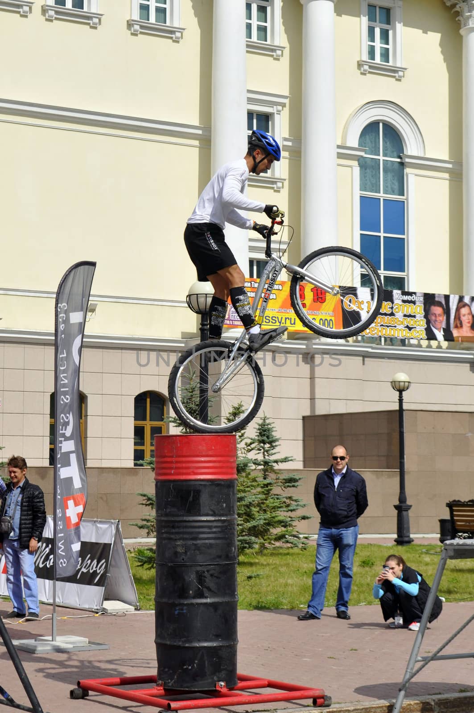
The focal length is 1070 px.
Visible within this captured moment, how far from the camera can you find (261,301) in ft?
33.5

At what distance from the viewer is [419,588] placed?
13.8m

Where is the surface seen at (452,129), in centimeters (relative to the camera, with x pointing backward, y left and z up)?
(-4297, -866, 915)

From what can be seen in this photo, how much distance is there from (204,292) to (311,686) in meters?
5.74

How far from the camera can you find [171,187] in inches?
1467

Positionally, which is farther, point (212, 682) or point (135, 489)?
point (135, 489)

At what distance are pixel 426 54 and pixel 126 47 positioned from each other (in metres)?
12.9

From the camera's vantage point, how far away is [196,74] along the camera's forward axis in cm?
3788

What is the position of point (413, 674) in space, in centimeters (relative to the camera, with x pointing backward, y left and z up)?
(-899, -148, -268)

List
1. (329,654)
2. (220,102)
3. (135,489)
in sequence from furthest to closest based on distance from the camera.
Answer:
(220,102) > (135,489) > (329,654)

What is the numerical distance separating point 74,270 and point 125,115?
79.7ft

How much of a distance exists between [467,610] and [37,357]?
20.7 m

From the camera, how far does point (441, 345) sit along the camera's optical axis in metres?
40.6

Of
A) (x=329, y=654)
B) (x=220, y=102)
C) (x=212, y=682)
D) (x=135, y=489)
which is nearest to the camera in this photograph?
(x=212, y=682)

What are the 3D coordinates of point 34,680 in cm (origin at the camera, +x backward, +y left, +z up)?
(-1045, 198, -316)

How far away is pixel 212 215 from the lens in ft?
30.3

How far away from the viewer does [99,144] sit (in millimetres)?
36125

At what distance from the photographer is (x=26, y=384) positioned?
33438 millimetres

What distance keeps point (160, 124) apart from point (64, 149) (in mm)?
3562

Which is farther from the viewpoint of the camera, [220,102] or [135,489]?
[220,102]

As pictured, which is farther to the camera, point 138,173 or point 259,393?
point 138,173

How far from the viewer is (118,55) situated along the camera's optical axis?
36.5 m

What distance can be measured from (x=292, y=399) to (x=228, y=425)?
2713 centimetres
